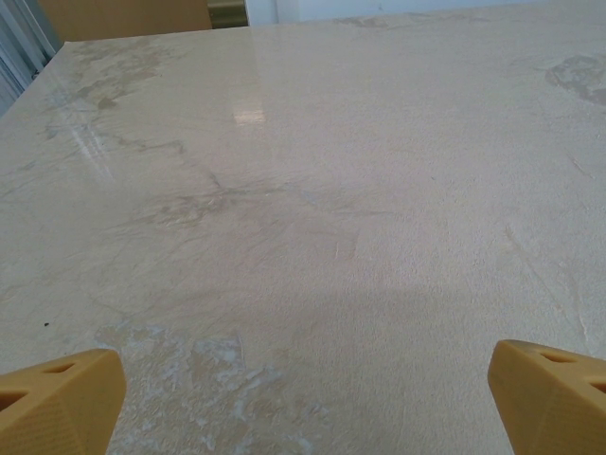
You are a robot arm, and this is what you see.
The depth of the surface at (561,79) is 11.2 in.
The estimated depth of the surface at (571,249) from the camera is 7.4 in.
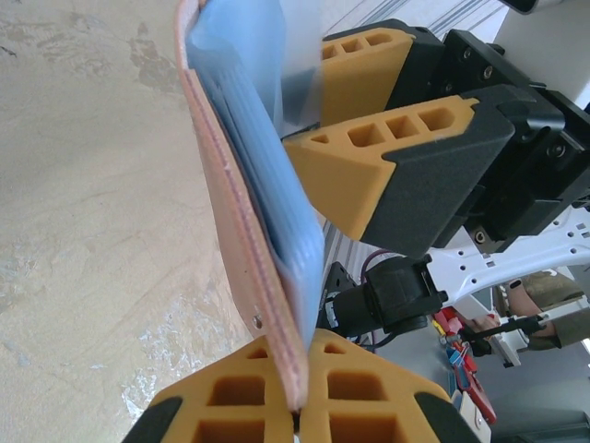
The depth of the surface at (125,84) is 15.5 in.
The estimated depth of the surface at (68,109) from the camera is 12.6 in.
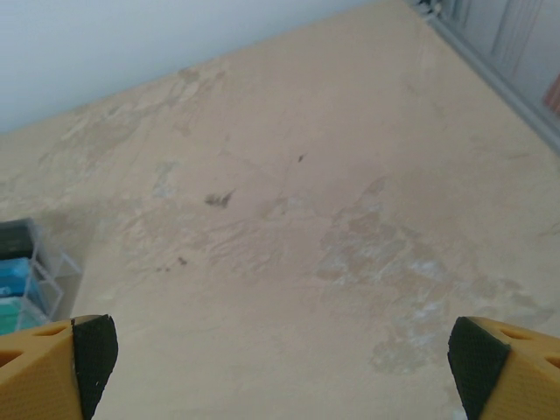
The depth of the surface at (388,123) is 14.7 in.
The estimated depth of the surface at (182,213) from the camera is 14.6 in.
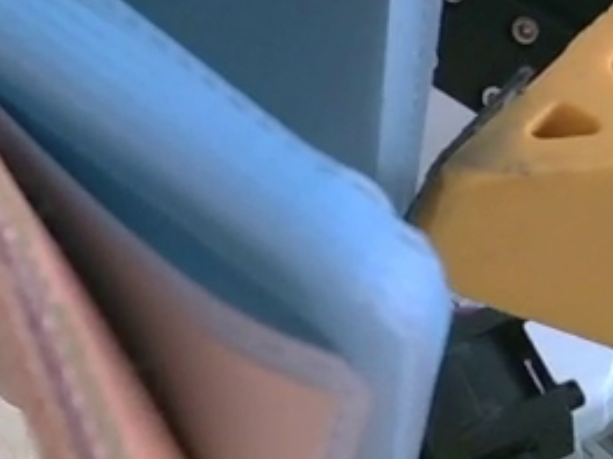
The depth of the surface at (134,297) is 2.4 in.
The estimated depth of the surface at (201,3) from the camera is 2.7 in.
